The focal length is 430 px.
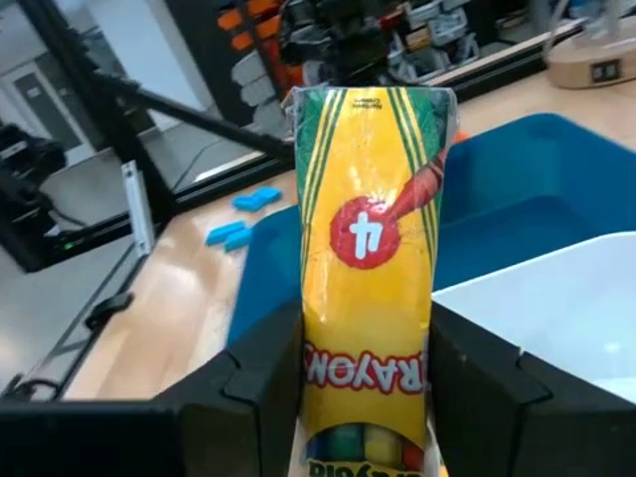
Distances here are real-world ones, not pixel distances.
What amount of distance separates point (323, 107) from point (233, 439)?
67 mm

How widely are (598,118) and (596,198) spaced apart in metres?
0.191

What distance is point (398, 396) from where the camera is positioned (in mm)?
87

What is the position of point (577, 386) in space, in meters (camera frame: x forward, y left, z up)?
(0.062, -0.038, -0.021)

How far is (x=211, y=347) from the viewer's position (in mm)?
370

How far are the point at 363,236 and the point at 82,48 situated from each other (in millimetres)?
657

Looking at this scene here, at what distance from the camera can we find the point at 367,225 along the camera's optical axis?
8.9 centimetres

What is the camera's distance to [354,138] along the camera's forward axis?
0.089 meters

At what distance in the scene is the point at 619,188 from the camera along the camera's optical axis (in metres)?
0.268

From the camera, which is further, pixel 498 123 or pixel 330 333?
pixel 498 123

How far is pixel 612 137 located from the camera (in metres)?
0.392

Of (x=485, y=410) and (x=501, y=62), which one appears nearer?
(x=485, y=410)

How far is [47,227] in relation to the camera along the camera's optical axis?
0.714 meters

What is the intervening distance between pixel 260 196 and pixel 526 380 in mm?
552

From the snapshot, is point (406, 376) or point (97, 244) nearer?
point (406, 376)

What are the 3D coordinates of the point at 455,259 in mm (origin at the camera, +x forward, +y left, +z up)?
(336, -108, -16)

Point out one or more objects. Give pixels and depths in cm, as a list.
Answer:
- yellow-orange crayon packet (367, 252): 8.9 cm

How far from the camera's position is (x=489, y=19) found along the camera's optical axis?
2969mm
